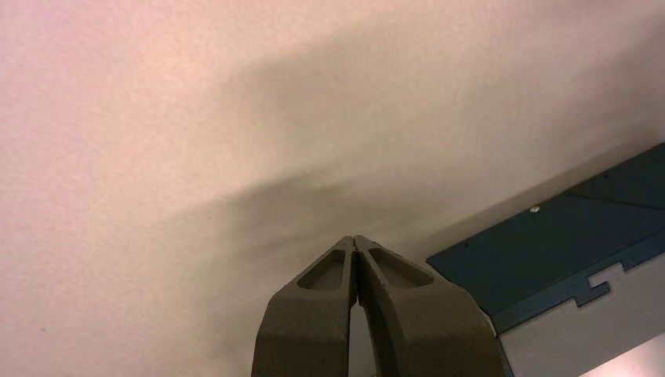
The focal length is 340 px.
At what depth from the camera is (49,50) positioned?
0.187m

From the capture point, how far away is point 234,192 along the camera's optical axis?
8.18 inches

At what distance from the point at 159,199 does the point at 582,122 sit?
277 millimetres

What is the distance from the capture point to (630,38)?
0.722 feet

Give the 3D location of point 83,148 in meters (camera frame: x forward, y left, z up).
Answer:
(0.196, 0.144, 0.023)

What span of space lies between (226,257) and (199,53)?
12.3 centimetres

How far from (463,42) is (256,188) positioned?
157 millimetres

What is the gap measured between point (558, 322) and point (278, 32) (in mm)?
205

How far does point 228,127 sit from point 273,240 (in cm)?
7.5

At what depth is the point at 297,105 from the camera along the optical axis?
0.669 feet

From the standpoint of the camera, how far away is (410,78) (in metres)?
0.208

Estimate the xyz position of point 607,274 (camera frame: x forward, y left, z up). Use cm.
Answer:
(14.8, -12.2, -3.8)

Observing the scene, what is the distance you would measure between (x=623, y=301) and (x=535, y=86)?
0.442ft

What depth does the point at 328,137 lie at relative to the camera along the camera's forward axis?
8.20 inches

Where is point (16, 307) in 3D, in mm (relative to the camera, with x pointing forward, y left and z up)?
(205, 191, -72)

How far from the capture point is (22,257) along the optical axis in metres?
0.201

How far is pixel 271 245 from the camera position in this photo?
21.5 cm

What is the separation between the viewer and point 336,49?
202 millimetres
